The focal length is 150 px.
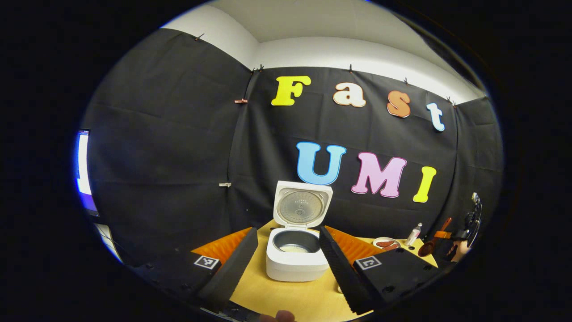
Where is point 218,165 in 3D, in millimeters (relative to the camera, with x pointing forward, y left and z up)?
(948, 491, -17)

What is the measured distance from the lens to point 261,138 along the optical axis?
101.0 centimetres

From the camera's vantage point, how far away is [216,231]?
0.95 m

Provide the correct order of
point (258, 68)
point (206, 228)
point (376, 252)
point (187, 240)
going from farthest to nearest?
point (258, 68), point (206, 228), point (187, 240), point (376, 252)

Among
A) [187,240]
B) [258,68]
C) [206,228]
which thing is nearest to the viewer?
[187,240]

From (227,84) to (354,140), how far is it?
39.53 inches

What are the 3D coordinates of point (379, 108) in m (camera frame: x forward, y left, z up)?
(0.761, -0.638, 0.434)

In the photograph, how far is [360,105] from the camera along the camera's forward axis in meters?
0.82

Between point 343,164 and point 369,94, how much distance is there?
61.7 cm

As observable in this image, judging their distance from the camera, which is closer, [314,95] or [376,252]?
[376,252]

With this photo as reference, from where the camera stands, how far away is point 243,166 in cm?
105.8

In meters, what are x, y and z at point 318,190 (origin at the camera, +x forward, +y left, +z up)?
(0.544, -0.126, -0.119)

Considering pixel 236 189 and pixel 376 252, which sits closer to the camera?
pixel 376 252

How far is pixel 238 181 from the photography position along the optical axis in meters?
1.06

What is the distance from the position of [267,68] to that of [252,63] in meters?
0.23

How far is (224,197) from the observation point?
102.7cm

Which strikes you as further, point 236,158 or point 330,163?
point 236,158

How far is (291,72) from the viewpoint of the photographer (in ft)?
3.08

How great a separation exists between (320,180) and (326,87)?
760 mm

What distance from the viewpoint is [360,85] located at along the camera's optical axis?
793 mm

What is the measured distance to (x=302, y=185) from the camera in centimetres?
55.0

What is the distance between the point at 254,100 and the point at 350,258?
1.19 m

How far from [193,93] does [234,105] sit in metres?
0.39
